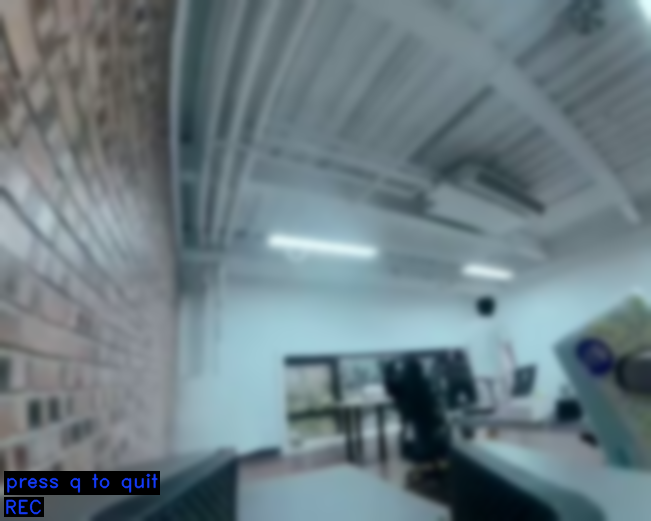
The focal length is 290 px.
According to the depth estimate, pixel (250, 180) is 2.33m from the camera.
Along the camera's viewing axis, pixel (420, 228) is 3.49m out.
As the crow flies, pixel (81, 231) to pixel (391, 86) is 1.98m.
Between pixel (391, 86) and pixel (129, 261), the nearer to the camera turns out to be pixel (129, 261).
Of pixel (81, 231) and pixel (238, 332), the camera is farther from pixel (238, 332).
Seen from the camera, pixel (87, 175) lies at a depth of 0.53m.
